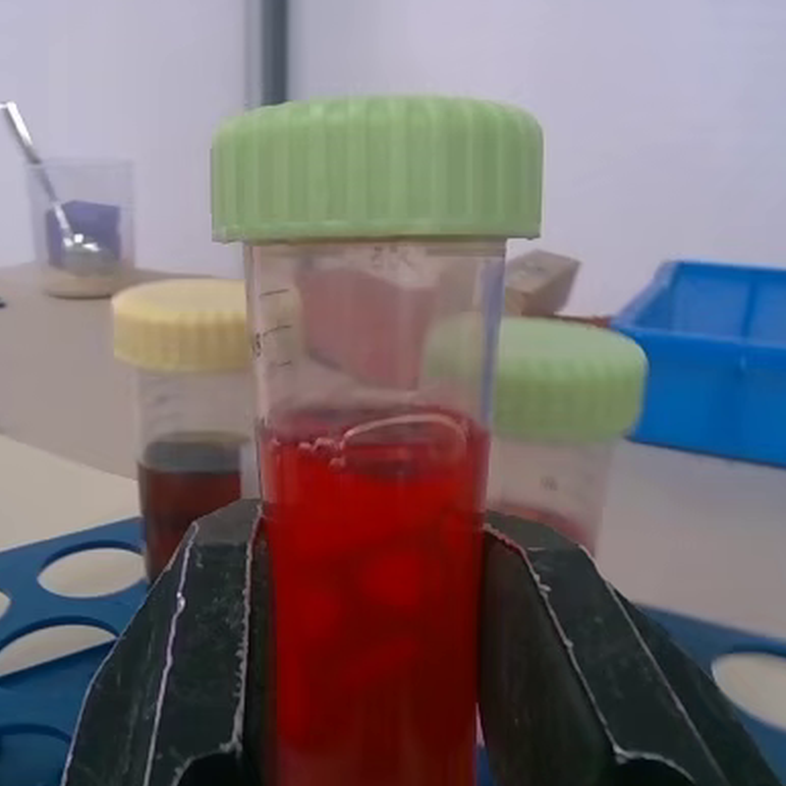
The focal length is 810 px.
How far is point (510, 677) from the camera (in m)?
0.079
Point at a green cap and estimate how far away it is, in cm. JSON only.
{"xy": [375, 165], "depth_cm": 6.9}
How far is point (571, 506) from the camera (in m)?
0.132
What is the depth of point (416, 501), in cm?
8.0
